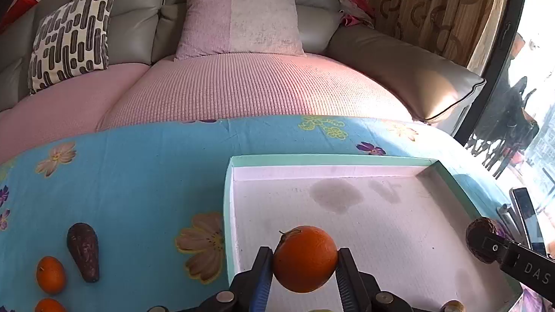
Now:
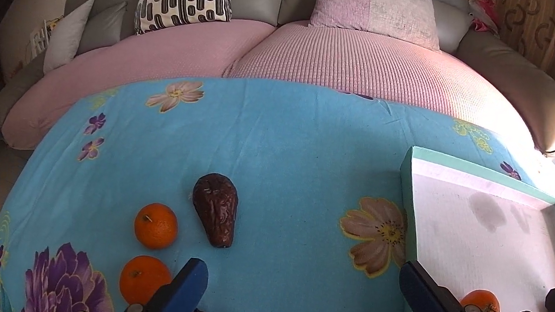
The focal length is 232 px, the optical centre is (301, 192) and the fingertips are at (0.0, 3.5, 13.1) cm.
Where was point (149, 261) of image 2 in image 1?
[48, 302]
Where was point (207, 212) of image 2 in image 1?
[77, 255]
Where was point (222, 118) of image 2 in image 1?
[89, 173]
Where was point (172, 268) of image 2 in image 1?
[66, 304]
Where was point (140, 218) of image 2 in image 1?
[38, 270]
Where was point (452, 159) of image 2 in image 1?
[283, 156]
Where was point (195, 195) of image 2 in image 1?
[68, 244]
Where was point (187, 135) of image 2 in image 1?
[65, 194]
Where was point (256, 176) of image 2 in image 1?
[113, 217]
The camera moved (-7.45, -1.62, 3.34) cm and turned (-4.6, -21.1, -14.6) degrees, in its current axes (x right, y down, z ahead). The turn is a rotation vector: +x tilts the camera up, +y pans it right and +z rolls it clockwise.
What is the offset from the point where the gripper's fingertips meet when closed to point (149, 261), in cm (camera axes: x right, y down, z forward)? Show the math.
In image 1: (48, 302)
Lens distortion: too large to triangulate
Depth by eye ≈ 12.1 cm
Right of the camera ≈ -9.8 cm
Down from the camera ≈ 4.4 cm
Offset = (right, down, depth) − fingertips = (-9.8, 4.4, 12.1) − (0.0, 3.5, 13.1) = (-9.8, 0.9, -1.0) cm
If I closed now, would that point be between the fingertips? no
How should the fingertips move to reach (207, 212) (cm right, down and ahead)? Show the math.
In image 1: (77, 255)
Lens distortion: large, but it has little effect on this depth
With the camera's turn undone = (77, 255) rotated by (4.6, 21.1, 14.6) degrees = (200, 188)
Shift in y = 188 − 212 = -24 px
Pixels from centre = 188 − 192 = -4 px
Depth = (focal length × move down − pixels from centre × move ahead) ÷ shift = (232 × (-1.62) − (-4) × 3.34) ÷ (-24) = (-375.84 − (-13.36)) ÷ (-24) = -362.48 ÷ (-24) = 15.1 cm
Right of the camera ≈ -6.5 cm
Down from the camera ≈ 1.4 cm
Offset = (right, down, depth) − fingertips = (-6.5, 1.4, 15.1) − (0.0, 3.5, 13.1) = (-6.5, -2.1, 2.0) cm
If I closed now, would that point be between the fingertips? no
